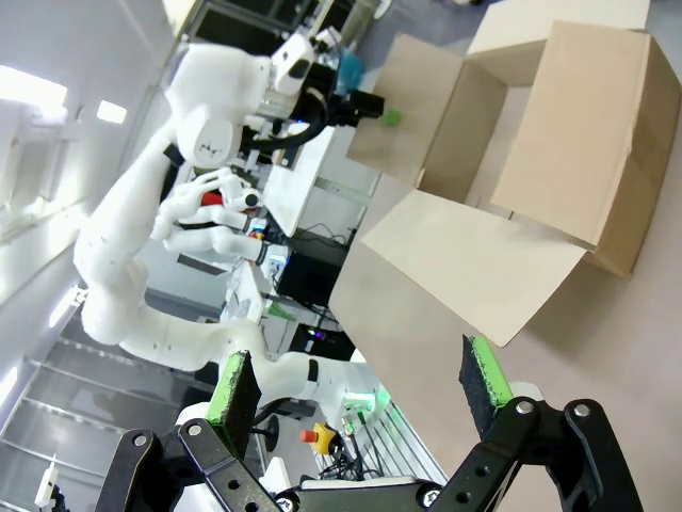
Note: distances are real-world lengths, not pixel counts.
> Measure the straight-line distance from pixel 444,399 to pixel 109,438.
3.511m
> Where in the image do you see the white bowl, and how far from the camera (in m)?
I can't find the white bowl in this picture.
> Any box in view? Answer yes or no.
yes
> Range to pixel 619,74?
0.286m
